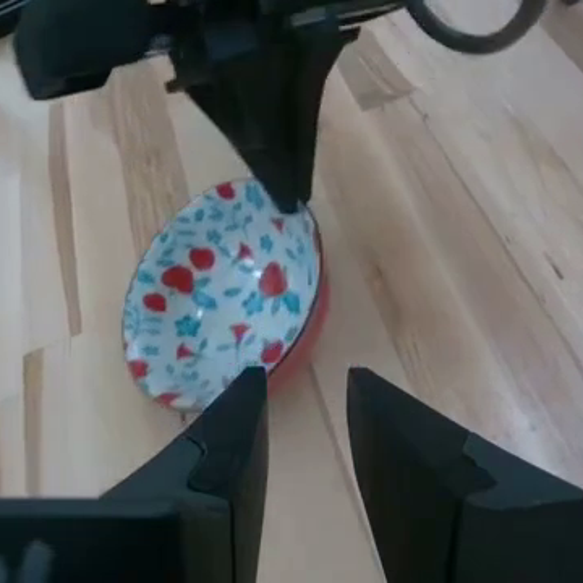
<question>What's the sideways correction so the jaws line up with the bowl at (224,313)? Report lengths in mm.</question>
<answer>Left 27 mm</answer>
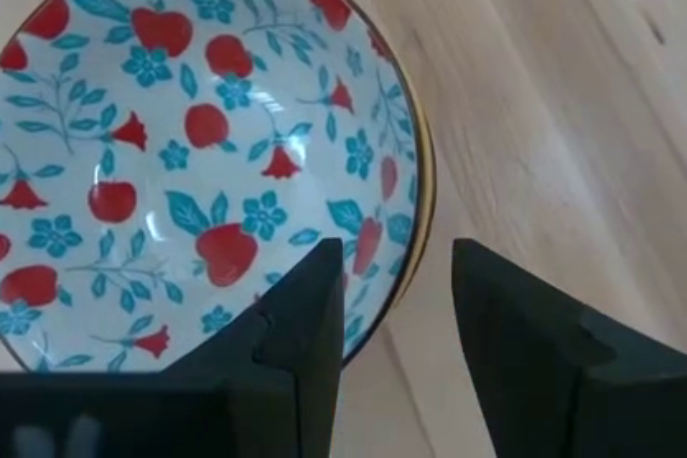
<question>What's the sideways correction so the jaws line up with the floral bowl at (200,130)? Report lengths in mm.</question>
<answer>Left 57 mm</answer>
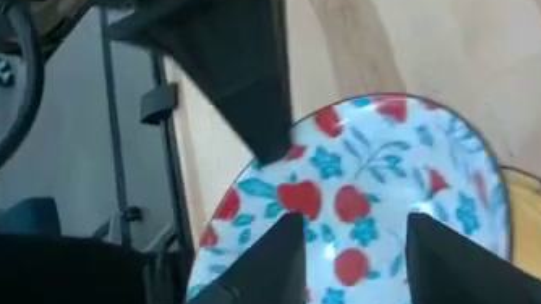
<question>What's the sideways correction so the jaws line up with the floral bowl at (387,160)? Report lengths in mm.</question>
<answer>Right 18 mm</answer>
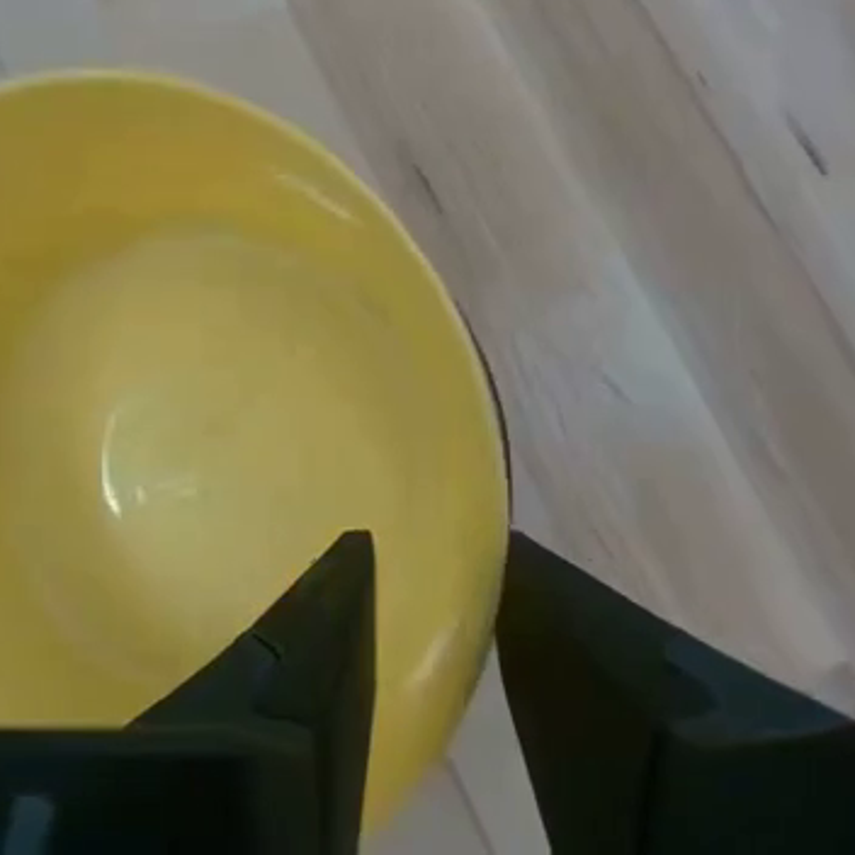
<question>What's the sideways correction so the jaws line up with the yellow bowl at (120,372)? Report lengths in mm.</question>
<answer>Left 56 mm</answer>
